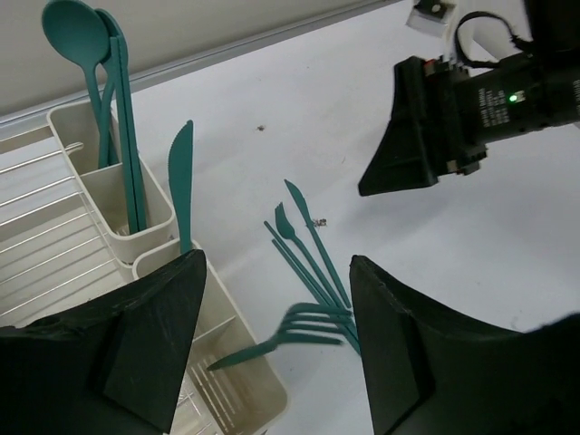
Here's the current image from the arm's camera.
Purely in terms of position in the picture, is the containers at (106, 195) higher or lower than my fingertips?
The containers at (106, 195) is higher in the picture.
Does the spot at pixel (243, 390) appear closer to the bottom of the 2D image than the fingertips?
Yes.
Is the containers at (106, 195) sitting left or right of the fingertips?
From what I can see, left.
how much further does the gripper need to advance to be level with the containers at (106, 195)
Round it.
10 cm or so.
